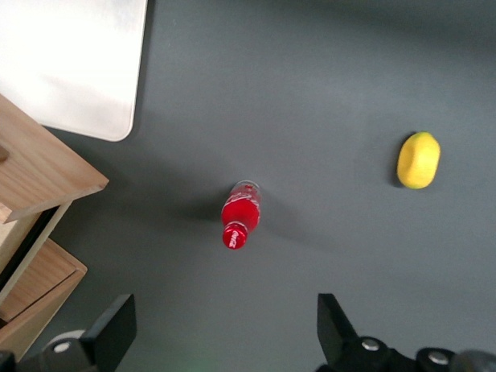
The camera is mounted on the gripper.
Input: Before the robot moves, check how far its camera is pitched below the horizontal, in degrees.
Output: 76
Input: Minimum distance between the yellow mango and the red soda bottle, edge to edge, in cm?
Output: 21.3
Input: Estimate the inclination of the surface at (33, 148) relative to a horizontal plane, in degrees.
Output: 84
